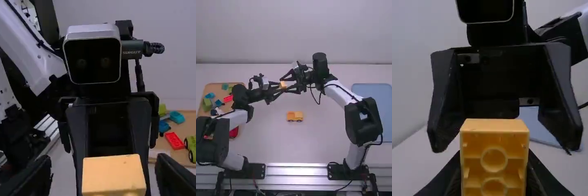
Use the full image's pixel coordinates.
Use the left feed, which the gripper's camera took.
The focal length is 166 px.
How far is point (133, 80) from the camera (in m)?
0.77
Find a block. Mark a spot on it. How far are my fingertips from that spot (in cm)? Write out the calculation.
Where the fingertips would meet: pixel (104, 163), depth ≈ 9.5 cm
Block: pixel (114, 176), depth ≈ 8.1 cm
Forward = object depth - fingertip depth = 8.1 - 9.5 = -1.4 cm
Right of the fingertips ≈ 0.5 cm
Down from the fingertips ≈ 0.2 cm
Distance = √(forward² + right² + down²) = √((-1.4)² + 0.5² + 0.2²) = 1.5 cm
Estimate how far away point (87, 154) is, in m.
0.11
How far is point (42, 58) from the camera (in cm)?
25.6
